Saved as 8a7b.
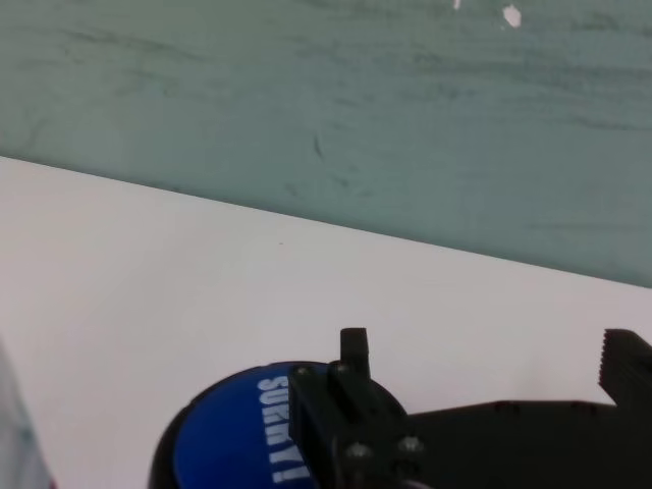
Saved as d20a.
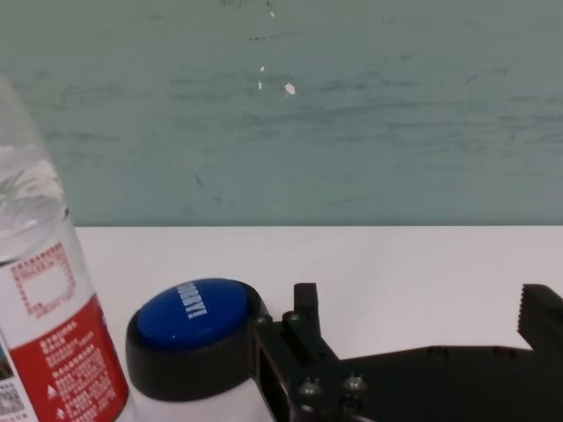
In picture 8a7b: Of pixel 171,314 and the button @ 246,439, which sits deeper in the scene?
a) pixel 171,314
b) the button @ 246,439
a)
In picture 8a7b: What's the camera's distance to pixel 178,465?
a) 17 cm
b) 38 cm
a)
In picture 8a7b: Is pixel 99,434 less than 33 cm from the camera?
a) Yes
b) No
a)
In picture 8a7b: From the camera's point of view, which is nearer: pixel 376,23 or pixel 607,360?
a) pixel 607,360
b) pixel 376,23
a)
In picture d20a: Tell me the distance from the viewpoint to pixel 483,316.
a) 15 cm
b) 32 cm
b)
